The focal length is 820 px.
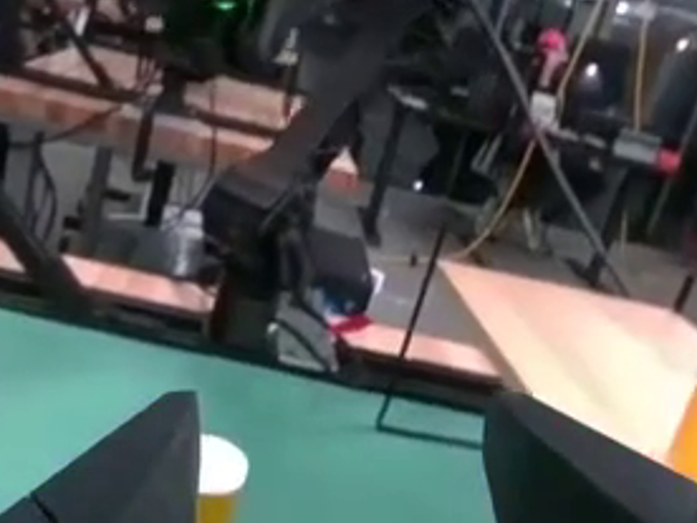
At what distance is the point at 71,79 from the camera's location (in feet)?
5.755

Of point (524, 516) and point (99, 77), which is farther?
point (99, 77)

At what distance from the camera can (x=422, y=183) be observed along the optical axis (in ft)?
14.771

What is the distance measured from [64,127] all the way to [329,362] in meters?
1.166

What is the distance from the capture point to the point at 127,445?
0.279 feet

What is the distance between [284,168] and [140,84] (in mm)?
1242

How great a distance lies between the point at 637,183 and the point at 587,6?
91.0 centimetres

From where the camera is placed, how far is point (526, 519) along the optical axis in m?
0.097

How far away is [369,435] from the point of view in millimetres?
646

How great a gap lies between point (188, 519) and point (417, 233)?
4621 millimetres

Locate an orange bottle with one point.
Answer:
[218,488]

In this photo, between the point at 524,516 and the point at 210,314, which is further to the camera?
the point at 210,314

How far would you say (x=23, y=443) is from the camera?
508mm

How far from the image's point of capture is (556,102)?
4.065m

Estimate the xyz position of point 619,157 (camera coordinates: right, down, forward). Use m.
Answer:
(1.304, -0.497, 4.131)

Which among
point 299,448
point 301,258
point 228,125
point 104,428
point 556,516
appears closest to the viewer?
point 556,516

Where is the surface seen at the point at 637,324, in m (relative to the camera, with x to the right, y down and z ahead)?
(0.199, 0.045, 0.588)

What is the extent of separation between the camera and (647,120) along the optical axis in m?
4.172
